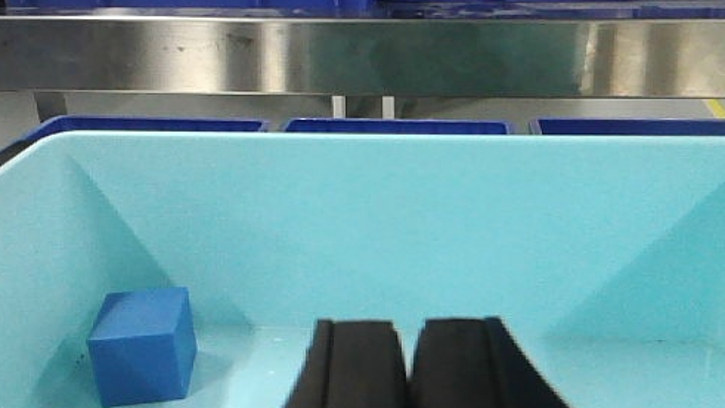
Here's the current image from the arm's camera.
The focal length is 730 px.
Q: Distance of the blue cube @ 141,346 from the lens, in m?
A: 0.302 meters.
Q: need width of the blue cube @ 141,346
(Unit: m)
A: 0.046 meters.
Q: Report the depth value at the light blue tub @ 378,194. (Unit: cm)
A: 33.1 centimeters.
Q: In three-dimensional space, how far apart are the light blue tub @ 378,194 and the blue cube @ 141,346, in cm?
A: 11.9 centimeters.
